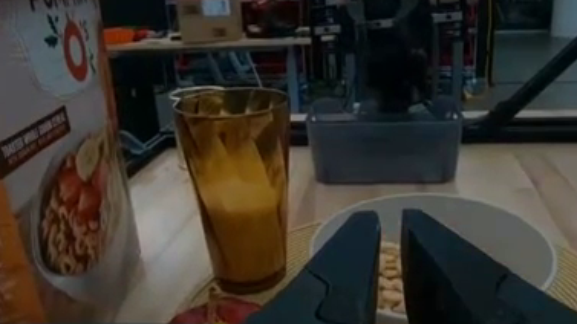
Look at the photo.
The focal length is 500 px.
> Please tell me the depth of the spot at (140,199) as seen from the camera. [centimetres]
approx. 64.1 centimetres
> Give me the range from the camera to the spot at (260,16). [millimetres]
approx. 3087 millimetres
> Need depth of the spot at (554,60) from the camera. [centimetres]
approx. 67.5 centimetres
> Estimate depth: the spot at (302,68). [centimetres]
approx. 325.3 centimetres
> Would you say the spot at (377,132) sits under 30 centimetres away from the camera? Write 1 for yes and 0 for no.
0
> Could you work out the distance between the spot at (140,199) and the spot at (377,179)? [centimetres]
approx. 29.5 centimetres
